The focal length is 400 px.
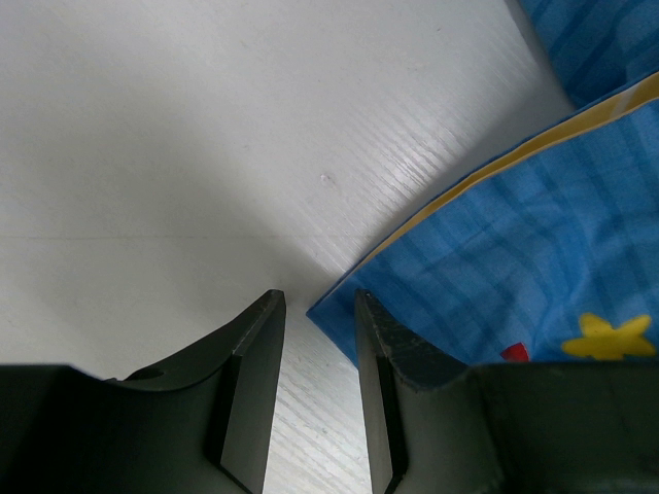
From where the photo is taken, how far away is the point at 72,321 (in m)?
0.139

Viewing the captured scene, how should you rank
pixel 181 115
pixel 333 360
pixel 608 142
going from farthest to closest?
1. pixel 333 360
2. pixel 181 115
3. pixel 608 142

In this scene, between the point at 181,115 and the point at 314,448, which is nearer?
the point at 181,115

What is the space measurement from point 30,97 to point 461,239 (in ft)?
0.471

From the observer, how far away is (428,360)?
0.080 m

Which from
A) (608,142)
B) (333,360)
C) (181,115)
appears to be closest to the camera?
(608,142)

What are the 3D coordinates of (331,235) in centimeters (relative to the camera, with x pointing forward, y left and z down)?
(14.2, 0.0, -0.6)

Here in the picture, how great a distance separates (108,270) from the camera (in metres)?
0.137

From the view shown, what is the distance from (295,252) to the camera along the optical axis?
14.1cm

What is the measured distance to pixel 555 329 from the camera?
137 millimetres

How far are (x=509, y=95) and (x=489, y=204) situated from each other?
4.2 cm

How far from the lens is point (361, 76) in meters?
0.133

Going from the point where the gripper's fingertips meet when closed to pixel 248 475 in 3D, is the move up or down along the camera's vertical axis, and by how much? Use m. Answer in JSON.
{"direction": "down", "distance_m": 0.035}

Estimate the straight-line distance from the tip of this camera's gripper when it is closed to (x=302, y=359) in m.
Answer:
0.024

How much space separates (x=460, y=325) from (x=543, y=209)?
1.77 inches

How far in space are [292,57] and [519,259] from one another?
9.8cm

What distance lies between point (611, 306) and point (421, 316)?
0.198ft

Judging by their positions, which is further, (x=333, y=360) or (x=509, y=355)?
(x=333, y=360)

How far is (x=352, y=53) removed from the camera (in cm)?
13.1

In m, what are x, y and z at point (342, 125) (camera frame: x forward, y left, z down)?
(0.135, -0.003, -0.043)

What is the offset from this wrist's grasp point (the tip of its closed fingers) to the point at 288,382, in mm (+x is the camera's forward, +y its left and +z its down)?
(1, 10, 32)

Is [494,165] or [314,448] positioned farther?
[314,448]

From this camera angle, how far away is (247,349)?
90 mm

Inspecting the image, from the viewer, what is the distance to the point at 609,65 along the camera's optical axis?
122 millimetres

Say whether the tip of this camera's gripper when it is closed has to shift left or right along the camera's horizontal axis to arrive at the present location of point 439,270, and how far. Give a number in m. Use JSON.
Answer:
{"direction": "right", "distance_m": 0.041}

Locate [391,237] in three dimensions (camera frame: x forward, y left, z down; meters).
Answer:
(0.137, -0.020, -0.005)

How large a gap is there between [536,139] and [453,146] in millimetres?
29
